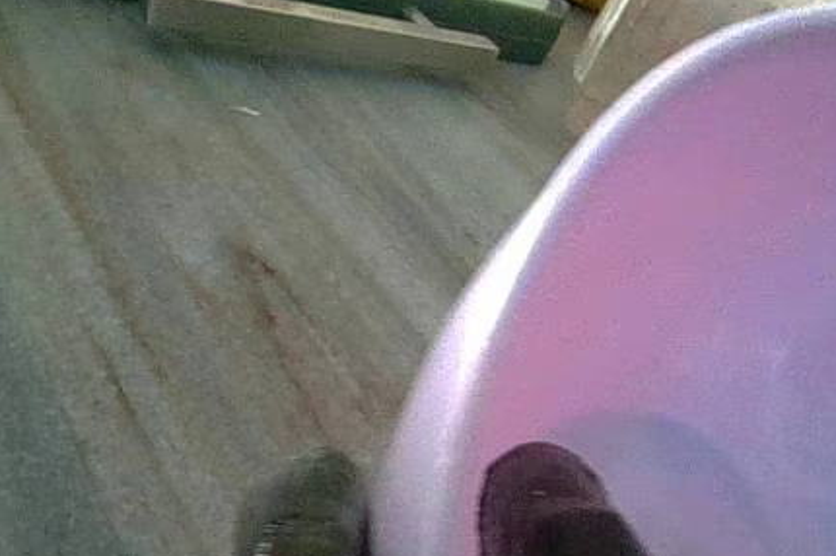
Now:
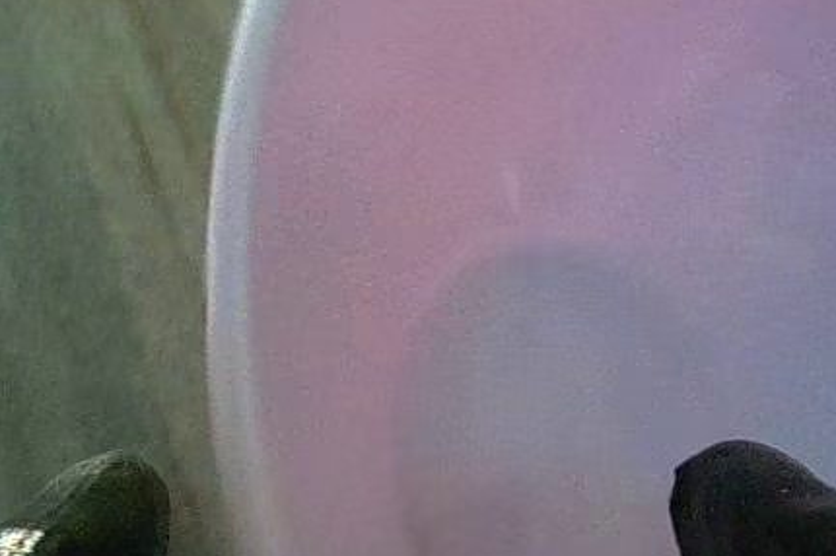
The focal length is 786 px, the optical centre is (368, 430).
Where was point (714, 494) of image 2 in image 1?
on the gripper
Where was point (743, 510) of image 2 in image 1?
on the gripper
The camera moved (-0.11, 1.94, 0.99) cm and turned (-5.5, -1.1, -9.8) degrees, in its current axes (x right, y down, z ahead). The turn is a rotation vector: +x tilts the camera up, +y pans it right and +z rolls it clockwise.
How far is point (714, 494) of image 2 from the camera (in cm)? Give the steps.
In image 1: it moves with the camera, so can't triangulate
Depth by eye ≈ 9.2 cm
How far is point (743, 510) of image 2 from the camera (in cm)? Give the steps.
In image 1: it moves with the camera, so can't triangulate
Depth by eye ≈ 8.6 cm
